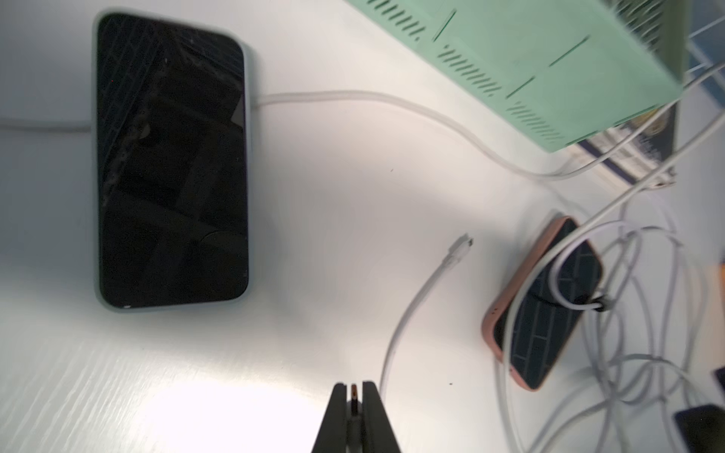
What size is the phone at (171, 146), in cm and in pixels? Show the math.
Physical span ≈ 14.1 cm
Opposite edges: (171, 22), (171, 304)
Span in the image = 304 - 22 = 282 px
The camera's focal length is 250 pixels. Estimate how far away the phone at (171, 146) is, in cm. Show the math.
Distance from the camera = focal length · physical span / span in the image = 250 · 14.1 / 282 = 12.5 cm
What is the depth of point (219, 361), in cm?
14.3
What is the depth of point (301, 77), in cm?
17.3
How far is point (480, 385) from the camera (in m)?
0.198
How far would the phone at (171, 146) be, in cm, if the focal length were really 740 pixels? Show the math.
Distance from the camera = focal length · physical span / span in the image = 740 · 14.1 / 282 = 37.0 cm
